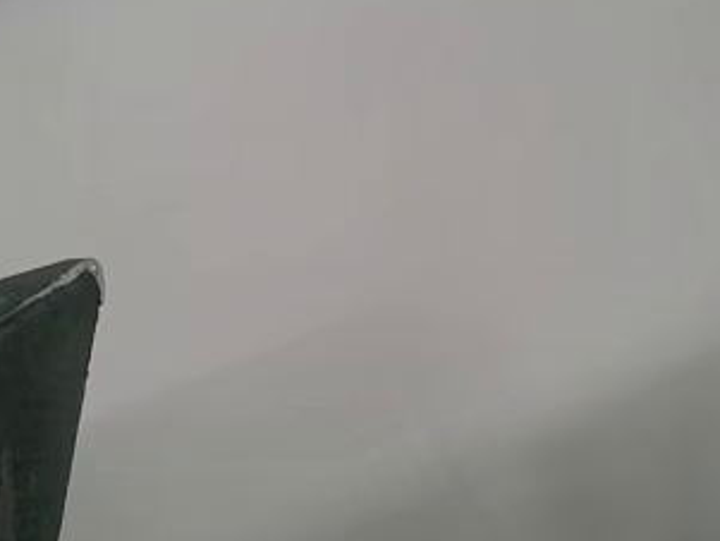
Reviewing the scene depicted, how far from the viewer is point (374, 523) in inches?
5.40

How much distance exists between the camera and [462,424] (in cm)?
14.5

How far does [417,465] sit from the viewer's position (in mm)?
142

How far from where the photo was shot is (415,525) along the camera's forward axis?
138 mm

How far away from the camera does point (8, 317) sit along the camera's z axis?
0.074 meters
